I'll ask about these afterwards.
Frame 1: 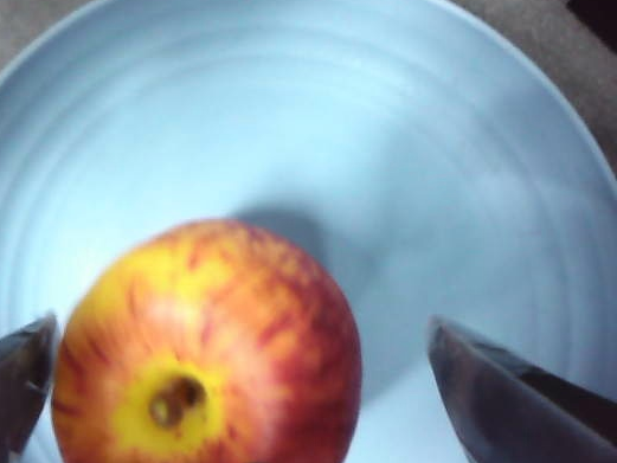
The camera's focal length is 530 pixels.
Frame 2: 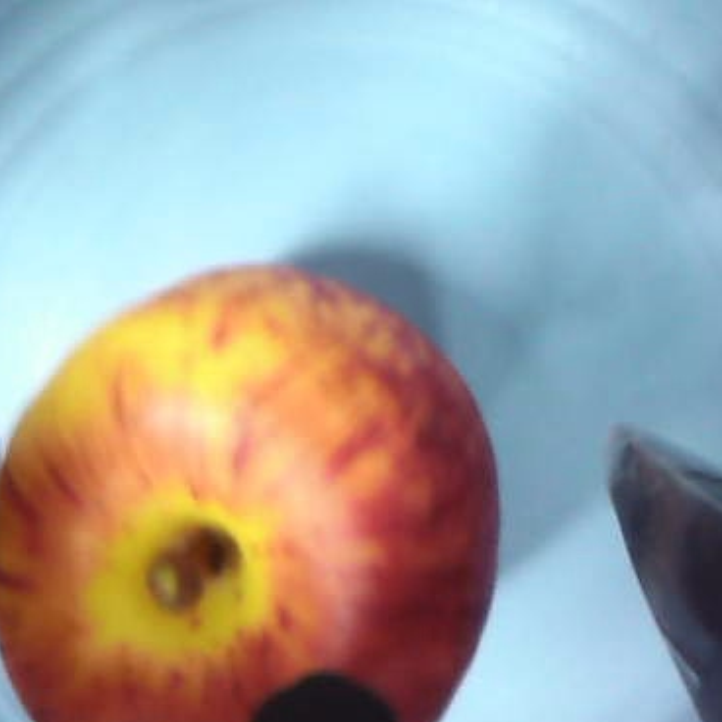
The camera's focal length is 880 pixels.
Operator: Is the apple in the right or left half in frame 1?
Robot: Left.
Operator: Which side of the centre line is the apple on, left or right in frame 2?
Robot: Left.
